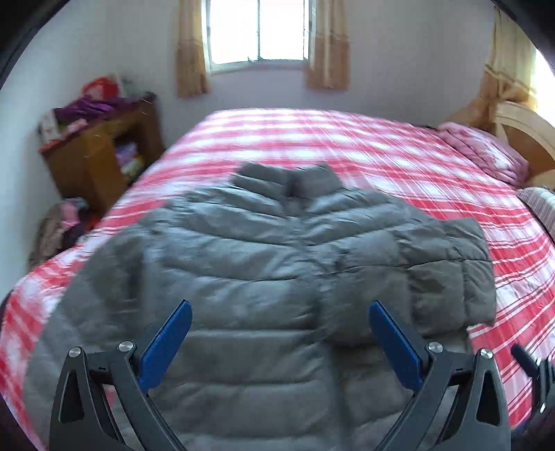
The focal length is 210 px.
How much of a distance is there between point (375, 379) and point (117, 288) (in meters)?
0.31

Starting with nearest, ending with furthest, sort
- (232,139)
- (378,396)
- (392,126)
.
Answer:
(378,396) → (232,139) → (392,126)

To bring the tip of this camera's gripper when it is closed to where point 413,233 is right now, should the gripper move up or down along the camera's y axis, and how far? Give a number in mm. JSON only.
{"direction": "up", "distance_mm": 42}

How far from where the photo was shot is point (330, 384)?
0.16 m

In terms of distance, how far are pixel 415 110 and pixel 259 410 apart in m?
2.55

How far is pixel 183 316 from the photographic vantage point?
0.331ft

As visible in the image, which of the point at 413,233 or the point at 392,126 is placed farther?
the point at 392,126

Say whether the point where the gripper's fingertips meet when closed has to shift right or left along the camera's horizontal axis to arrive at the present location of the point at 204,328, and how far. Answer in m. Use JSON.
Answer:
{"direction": "left", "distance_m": 0.075}

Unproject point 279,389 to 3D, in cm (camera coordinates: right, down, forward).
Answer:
(-0.1, 13.6, 15.9)

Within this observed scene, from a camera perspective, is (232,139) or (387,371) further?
(232,139)

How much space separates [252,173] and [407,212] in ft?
0.95

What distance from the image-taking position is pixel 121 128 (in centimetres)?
118.6

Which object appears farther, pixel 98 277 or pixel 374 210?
pixel 374 210

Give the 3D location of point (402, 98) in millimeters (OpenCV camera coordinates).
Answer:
(1247, -1431, 1554)

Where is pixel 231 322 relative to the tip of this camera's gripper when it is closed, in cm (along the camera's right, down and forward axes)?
(-4.8, 4.9, 6.9)

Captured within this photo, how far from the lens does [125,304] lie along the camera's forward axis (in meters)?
0.20

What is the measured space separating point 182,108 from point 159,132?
349mm

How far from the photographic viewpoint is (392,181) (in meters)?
0.47

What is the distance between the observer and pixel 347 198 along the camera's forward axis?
35.7 cm

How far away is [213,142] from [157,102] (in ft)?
5.70

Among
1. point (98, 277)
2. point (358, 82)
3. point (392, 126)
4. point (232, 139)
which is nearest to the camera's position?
point (98, 277)

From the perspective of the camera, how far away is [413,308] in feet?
0.62

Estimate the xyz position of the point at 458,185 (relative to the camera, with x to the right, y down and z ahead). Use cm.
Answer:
(57.6, -17.2, 49.8)

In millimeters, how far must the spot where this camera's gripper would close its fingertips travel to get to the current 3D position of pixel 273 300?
99

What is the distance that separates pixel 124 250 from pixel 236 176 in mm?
246

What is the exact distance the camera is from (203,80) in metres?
1.47

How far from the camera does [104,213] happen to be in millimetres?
1172
